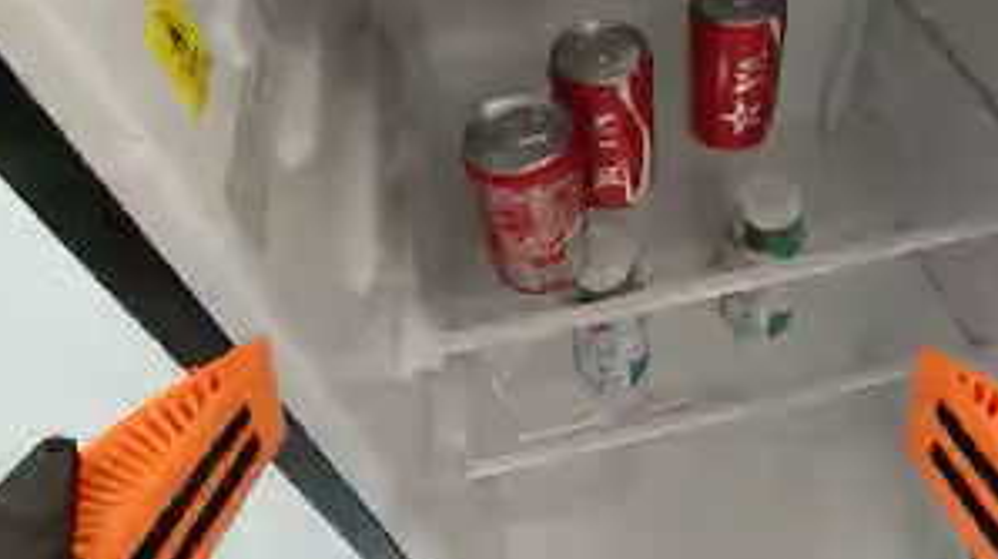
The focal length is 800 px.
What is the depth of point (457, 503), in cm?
52.2
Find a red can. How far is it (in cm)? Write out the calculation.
Position in the image: (597, 58)
Endpoints: (601, 21), (601, 205)
Size in the image = 205 − 21 = 184 px
True size ≈ 10.8 cm
Distance = focal length × true size / size in the image = 800 × 10.8 / 184 = 47.0 cm
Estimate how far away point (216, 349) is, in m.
0.256
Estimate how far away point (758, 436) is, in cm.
77.0
